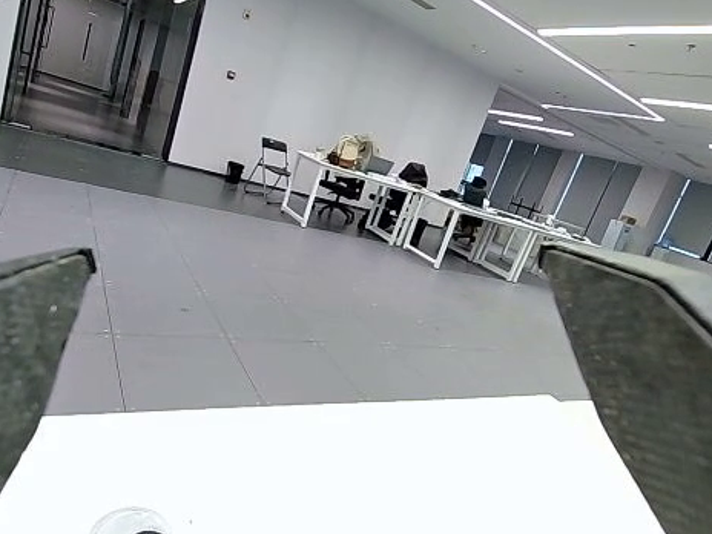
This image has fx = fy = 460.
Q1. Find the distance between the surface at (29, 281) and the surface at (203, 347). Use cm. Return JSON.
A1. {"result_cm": 191.5}

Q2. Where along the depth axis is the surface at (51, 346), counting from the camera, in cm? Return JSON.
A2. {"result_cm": 8.3}

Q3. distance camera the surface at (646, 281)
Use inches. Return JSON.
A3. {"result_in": 2.6}

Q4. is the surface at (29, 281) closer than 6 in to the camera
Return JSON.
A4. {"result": true}

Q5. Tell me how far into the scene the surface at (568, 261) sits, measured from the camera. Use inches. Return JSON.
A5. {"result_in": 3.3}

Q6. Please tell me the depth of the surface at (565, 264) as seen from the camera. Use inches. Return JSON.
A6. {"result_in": 3.3}

